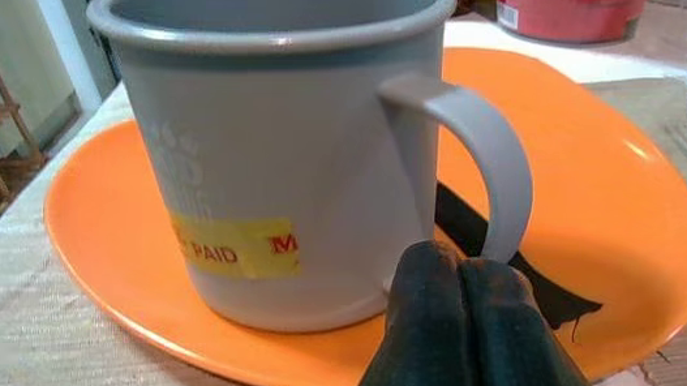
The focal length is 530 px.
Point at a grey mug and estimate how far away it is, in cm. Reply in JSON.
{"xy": [278, 141], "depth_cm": 11.6}
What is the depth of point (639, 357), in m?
0.126
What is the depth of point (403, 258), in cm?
10.9
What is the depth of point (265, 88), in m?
0.110
